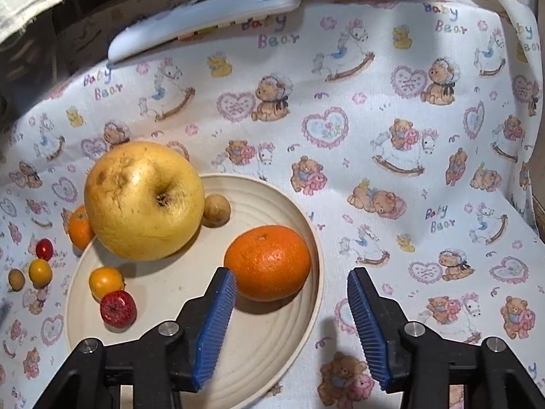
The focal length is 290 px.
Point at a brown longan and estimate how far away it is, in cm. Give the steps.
Position in the image: (217, 210)
Edge pixels: (214, 227), (220, 194)
Span in the image = sqrt((220 - 214)**2 + (227 - 194)**2) = 34 px
True span ~ 2.6 cm
Distance from the camera = focal length * true span / span in the image = 290 * 2.6 / 34 = 22.2 cm
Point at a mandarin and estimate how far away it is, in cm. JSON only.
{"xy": [268, 262], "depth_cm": 14.7}
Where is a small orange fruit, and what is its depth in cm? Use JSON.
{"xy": [105, 281], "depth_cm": 16.9}
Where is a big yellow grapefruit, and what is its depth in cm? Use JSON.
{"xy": [144, 201], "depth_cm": 15.8}
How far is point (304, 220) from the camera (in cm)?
18.5
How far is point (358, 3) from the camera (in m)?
0.16
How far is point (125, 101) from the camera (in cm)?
17.9
